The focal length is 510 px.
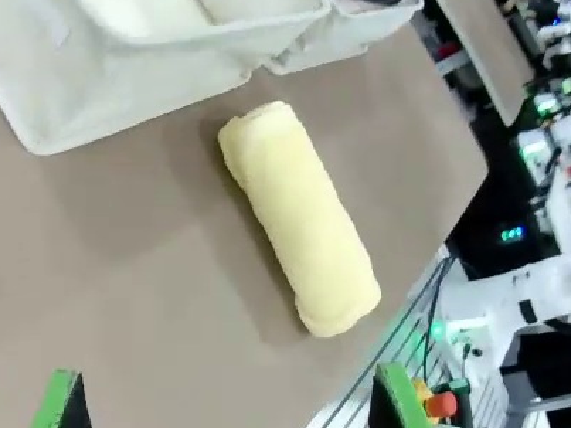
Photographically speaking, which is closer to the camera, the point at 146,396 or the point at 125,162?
the point at 146,396

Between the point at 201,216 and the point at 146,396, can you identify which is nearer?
the point at 146,396

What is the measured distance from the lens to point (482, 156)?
102.7cm

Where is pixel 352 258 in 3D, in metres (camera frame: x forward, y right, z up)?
(0.451, 0.059, -0.039)

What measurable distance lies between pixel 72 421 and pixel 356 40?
59.2 centimetres

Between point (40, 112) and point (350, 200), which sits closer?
point (40, 112)

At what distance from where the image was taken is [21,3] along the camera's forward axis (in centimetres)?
29.7

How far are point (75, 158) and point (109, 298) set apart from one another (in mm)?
110

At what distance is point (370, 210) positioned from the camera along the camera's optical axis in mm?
628

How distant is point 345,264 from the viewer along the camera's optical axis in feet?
1.46

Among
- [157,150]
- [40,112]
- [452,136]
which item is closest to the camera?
[40,112]

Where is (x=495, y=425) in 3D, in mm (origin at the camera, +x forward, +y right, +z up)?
(1030, 485, -465)

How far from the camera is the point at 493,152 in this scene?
6.214 ft

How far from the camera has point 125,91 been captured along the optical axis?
329mm

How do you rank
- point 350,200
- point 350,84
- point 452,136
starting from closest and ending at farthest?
point 350,200 < point 350,84 < point 452,136

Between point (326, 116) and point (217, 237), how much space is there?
10.14 inches

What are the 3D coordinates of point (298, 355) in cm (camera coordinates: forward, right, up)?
(46.2, 1.3, -12.9)

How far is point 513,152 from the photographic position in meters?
1.84

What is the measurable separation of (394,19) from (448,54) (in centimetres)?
156.9

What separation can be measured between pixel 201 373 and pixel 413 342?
58.6cm

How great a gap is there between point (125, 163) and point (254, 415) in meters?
0.23

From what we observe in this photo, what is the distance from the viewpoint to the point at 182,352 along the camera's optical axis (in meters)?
0.37

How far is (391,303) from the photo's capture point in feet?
1.96
